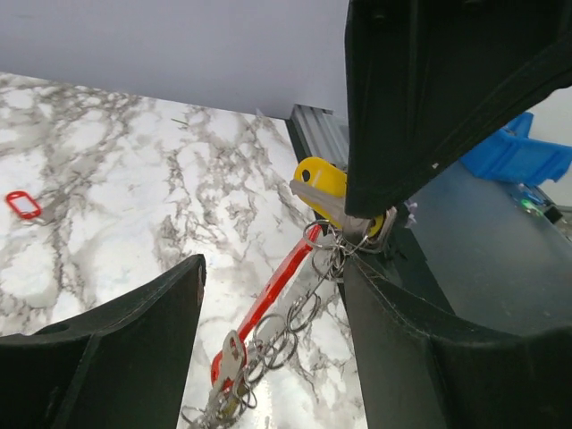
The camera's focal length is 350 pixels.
Identify whether the yellow-headed key is left or right of the gripper in the image.
right
Operator question: is the small red tag on the right of the gripper? Reply YES or NO.
NO
How far in front of the tool tip does the yellow-headed key sit along the gripper's axis, ignoring sideways offset? [centimeters] Just the number.
3.1
